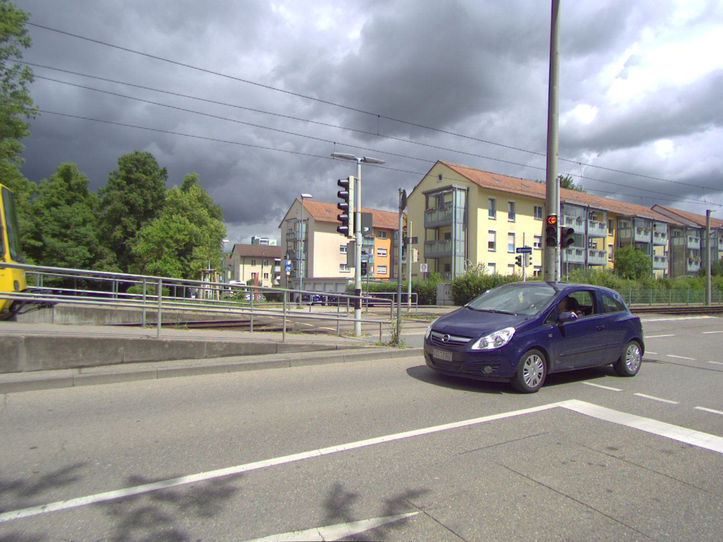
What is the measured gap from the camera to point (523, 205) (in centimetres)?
4054

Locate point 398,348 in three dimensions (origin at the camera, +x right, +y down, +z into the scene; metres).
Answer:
(0.67, 1.39, 8.34)

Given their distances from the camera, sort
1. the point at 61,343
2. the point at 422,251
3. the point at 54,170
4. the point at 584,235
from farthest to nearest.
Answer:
the point at 54,170 > the point at 584,235 > the point at 422,251 > the point at 61,343

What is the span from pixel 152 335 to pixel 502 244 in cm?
3597

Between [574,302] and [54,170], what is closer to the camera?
[574,302]

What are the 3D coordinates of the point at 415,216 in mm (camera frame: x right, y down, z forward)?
(5055, -4964, 42770)

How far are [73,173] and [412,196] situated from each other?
1763 inches

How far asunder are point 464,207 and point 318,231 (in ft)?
96.7

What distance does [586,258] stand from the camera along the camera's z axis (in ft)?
141

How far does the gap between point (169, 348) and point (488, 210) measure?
35.1 m

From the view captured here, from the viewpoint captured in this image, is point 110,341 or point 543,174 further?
point 543,174

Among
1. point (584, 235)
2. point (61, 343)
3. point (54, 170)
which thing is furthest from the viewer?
point (54, 170)

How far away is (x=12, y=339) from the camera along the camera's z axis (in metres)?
5.59

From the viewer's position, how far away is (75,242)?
2204 inches

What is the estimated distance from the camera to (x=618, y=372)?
7494mm

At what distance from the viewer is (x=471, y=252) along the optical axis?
37.0 metres

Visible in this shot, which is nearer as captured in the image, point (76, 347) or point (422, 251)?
point (76, 347)

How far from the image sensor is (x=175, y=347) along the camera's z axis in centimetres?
665

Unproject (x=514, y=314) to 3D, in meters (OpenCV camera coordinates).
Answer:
(2.28, 0.63, 6.80)

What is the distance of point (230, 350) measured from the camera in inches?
282

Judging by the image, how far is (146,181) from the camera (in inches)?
2093

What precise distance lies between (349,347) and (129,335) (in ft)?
12.2

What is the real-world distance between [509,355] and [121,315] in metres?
12.3
